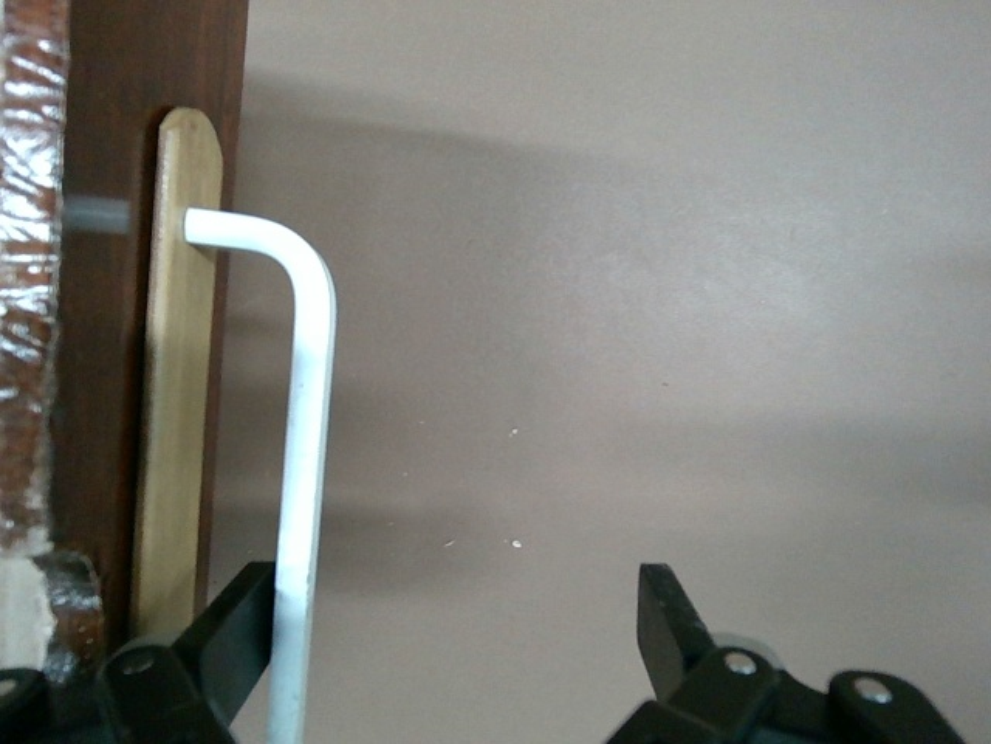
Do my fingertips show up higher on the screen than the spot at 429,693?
yes
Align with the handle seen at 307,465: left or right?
left
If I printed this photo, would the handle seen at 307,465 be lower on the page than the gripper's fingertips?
no
